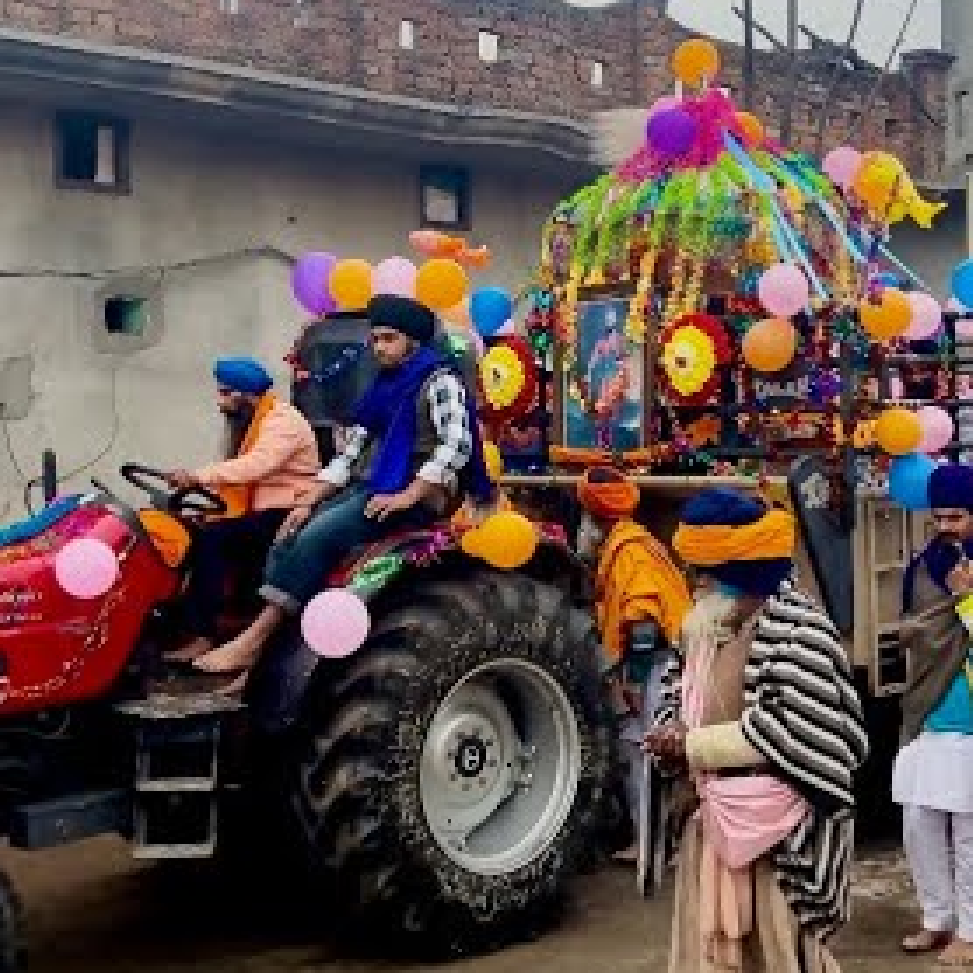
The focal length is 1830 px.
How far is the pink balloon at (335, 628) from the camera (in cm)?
563.7
